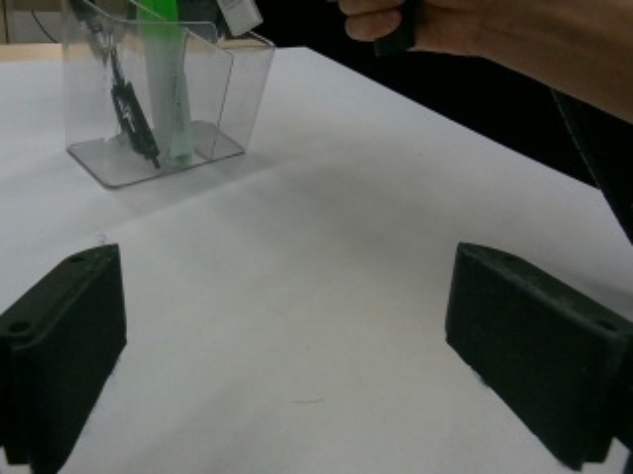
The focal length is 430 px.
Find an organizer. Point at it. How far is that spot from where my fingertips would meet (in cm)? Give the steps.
Where the fingertips would meet: at (289, 265), depth ≈ 11.4 cm
Organizer: at (165, 79), depth ≈ 24.4 cm
Forward = object depth − fingertip depth = 24.4 − 11.4 = 13.0 cm
Right of the fingertips ≈ -6.0 cm
Down from the fingertips ≈ -9.7 cm
Straight-line distance = √(forward² + right² + down²) = √(13.0² + (-6.0)² + (-9.7)²) = 17.3 cm
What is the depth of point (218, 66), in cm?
26.7
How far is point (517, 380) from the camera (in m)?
0.082
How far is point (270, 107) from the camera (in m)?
0.439
